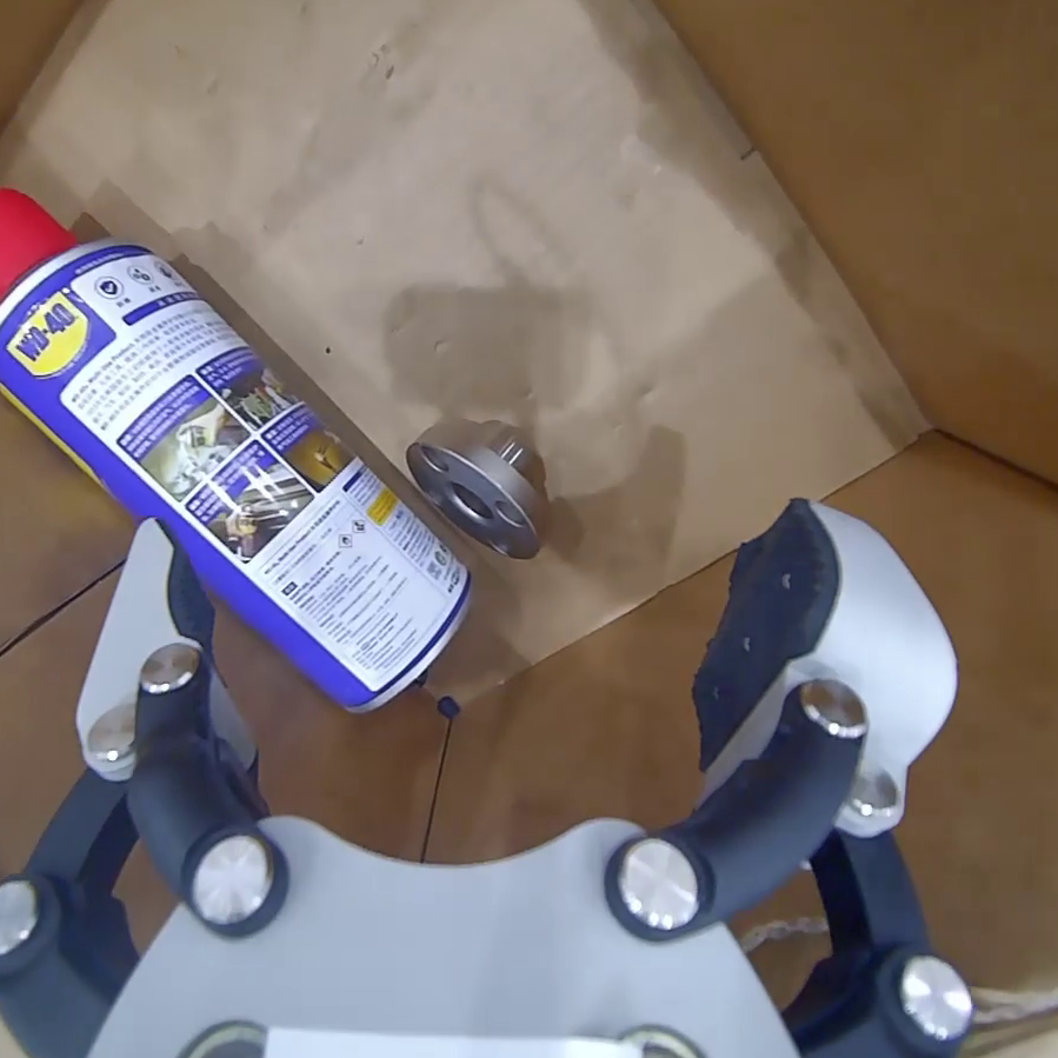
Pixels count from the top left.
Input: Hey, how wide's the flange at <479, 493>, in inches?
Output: about 2.0in
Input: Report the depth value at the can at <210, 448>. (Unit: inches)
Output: about 6.1in
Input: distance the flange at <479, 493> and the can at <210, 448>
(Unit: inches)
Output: about 3.1in
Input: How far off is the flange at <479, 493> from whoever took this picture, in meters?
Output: about 0.178m
